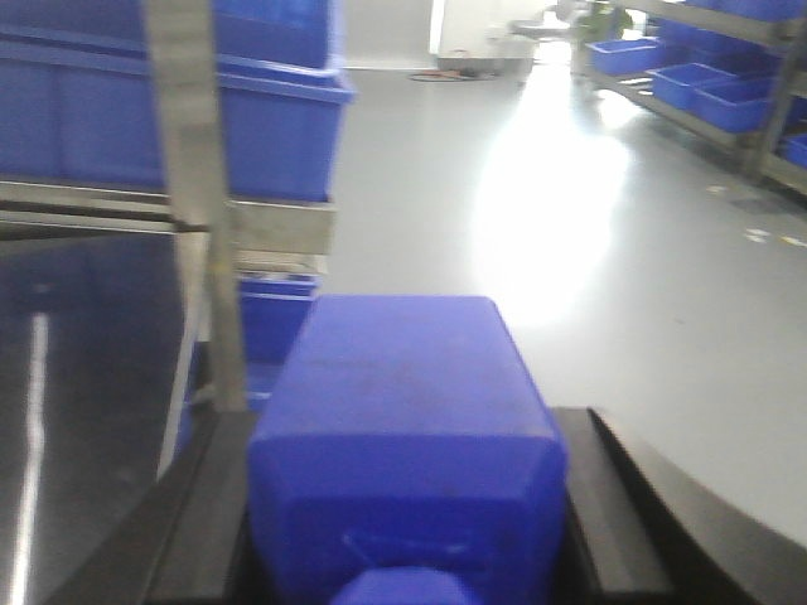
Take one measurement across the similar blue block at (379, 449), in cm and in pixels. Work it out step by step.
Real span ≈ 3.9 cm
Edges: (250, 449), (563, 449)
Apparent span = 563 - 250 = 313 px
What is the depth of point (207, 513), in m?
0.085
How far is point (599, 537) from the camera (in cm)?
8.2
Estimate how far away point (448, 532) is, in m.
0.076
